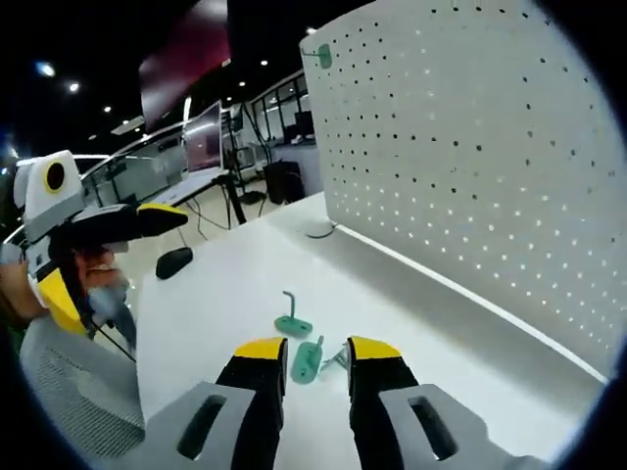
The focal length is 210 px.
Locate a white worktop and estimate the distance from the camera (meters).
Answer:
[225,284], 0.306 meters

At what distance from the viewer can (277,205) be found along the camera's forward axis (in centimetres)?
272.3

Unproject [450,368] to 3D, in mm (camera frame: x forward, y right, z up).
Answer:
(142, 130, -123)

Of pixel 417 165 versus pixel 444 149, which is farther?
pixel 417 165

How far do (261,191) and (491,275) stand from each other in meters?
3.52

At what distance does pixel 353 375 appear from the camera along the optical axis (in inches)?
2.86

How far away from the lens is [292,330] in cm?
21.5

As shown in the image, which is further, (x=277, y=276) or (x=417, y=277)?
(x=277, y=276)

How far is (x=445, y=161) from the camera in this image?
6.81 inches

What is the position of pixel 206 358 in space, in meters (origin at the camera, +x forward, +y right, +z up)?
(0.191, -0.131, -0.138)

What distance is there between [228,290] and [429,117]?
1.146ft

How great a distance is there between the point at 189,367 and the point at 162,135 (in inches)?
242.38

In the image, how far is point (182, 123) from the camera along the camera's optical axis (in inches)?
154.03

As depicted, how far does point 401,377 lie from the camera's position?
63mm

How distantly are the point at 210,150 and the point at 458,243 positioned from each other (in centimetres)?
72.2

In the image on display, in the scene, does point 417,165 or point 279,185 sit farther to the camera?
point 279,185

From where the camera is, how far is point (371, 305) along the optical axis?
0.772ft

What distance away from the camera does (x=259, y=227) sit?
1.523 ft
